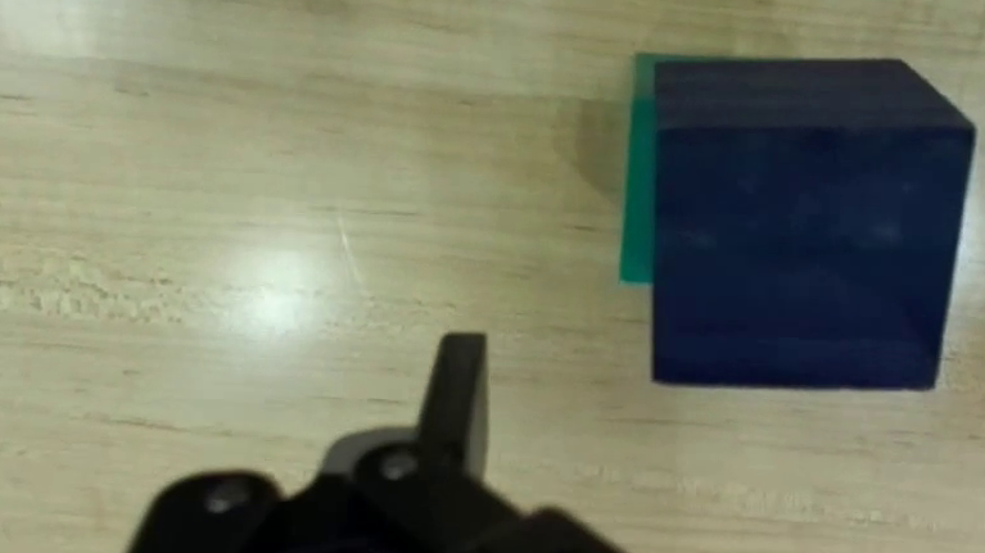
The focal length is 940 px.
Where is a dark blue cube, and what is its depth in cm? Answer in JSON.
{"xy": [814, 148], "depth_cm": 15.0}
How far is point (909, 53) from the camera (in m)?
0.239
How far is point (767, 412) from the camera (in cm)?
28.5
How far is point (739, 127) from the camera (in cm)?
15.0
